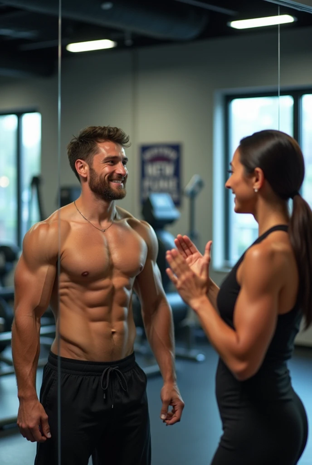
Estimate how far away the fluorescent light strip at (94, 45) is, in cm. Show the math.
Edges: (66, 48), (116, 43)
Actual size ≈ 21.8 cm
Size in the image = √((116 - 66)² + (48 - 43)²) = 50 px
Focal length ≈ 610 px
Depth = focal length × actual size / size in the image = 610 × 21.8 / 50 = 266.0 cm
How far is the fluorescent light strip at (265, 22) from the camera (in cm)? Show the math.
Edges: (228, 26), (294, 17)
Actual size ≈ 30.3 cm
Size in the image = √((294 - 228)² + (26 - 17)²) = 67 px
Depth = focal length × actual size / size in the image = 610 × 30.3 / 67 = 275.9 cm
